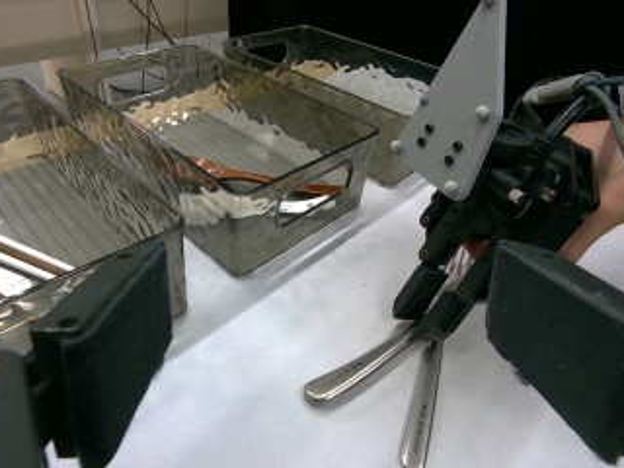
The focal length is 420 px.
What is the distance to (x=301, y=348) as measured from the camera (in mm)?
269

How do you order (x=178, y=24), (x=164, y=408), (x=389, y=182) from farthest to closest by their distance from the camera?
1. (x=178, y=24)
2. (x=389, y=182)
3. (x=164, y=408)

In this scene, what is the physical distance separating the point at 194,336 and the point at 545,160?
22.0 centimetres

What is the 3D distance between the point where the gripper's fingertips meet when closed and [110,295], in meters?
0.059

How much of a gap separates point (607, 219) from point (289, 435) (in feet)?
0.667

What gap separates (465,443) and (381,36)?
1158 mm

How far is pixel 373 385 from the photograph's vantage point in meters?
0.256

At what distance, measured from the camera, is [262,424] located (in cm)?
22.9

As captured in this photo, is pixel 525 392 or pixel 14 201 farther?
pixel 14 201

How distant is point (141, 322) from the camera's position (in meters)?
0.079

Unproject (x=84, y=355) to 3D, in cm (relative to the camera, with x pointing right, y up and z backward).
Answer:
(-3.3, -1.8, -6.0)

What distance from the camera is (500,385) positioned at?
26.6 cm

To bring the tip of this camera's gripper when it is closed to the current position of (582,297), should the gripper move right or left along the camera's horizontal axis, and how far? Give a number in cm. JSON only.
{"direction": "right", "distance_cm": 4.1}

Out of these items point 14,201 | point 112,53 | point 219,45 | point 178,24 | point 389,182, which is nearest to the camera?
point 14,201

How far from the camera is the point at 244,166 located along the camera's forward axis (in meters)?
0.421

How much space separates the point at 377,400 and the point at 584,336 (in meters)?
0.192

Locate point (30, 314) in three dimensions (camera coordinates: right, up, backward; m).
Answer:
(-0.128, -0.037, -0.186)

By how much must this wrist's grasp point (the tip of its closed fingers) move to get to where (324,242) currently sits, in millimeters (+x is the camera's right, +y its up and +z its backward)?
(5, 0, -237)

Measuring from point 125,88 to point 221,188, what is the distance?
0.250 meters

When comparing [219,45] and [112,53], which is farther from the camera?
[112,53]

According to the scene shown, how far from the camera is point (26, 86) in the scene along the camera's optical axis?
348mm

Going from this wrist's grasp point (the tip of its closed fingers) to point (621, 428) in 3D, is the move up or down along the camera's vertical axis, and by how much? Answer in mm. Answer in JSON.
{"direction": "down", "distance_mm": 23}

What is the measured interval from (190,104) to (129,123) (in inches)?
7.33

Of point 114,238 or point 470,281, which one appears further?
point 114,238

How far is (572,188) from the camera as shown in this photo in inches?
7.94

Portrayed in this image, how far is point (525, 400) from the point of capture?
260 millimetres

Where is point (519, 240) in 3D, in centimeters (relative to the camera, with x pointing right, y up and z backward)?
(10.7, -0.3, -22.2)
